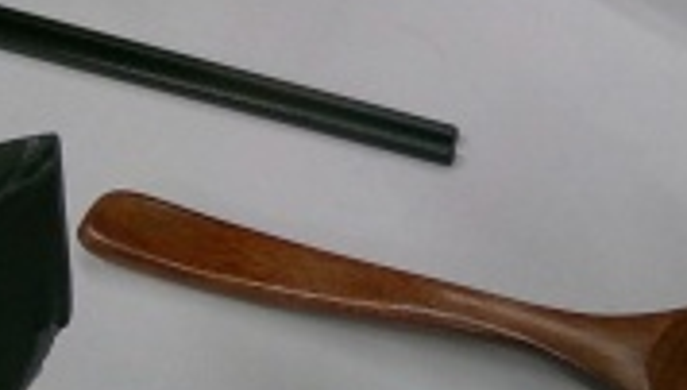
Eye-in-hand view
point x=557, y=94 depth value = 0.194m.
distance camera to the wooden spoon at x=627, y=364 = 0.144m.
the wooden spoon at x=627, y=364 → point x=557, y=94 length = 0.072m.
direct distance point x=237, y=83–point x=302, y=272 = 0.063m.
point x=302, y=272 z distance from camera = 0.169m.
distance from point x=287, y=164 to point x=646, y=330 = 0.086m.
